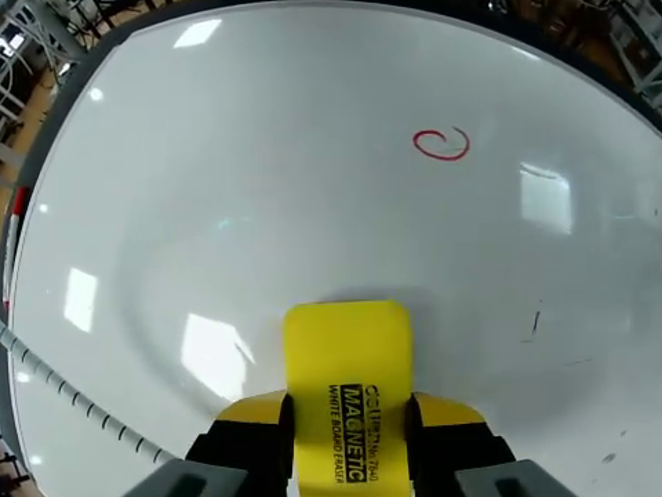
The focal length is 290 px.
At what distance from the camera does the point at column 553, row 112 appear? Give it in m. 0.151 m
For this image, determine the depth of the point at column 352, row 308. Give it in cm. 11.2 cm
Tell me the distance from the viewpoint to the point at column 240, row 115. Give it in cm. 16.6 cm
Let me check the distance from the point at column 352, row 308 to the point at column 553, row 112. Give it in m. 0.204 m
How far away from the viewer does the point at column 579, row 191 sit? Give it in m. 0.136 m
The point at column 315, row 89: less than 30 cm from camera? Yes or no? yes
